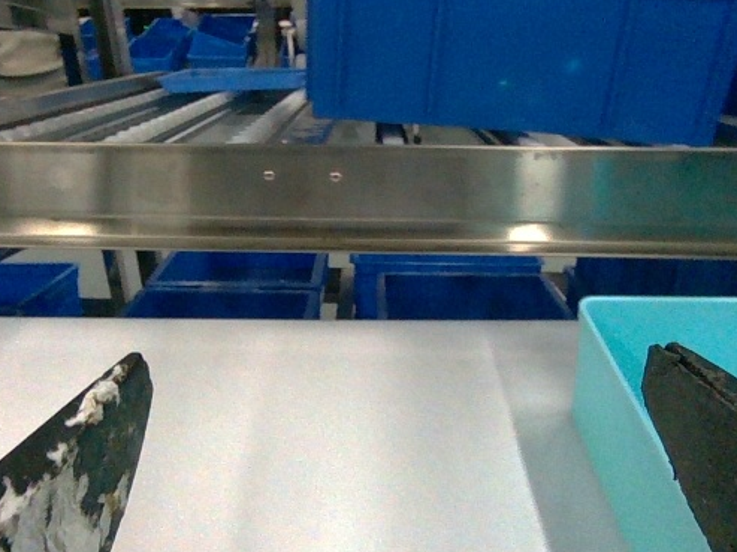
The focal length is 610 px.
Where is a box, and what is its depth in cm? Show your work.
Location: (404, 30)
Edge pixels: (308, 30), (736, 62)
Apparent size = √((736 - 308)² + (62 - 30)²) = 429 px
True size ≈ 43.5 cm
Distance from the camera = focal length × true size / apparent size = 610 × 43.5 / 429 = 61.9 cm
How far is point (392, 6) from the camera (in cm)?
61.7
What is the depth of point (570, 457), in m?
0.44
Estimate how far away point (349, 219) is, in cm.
53.8
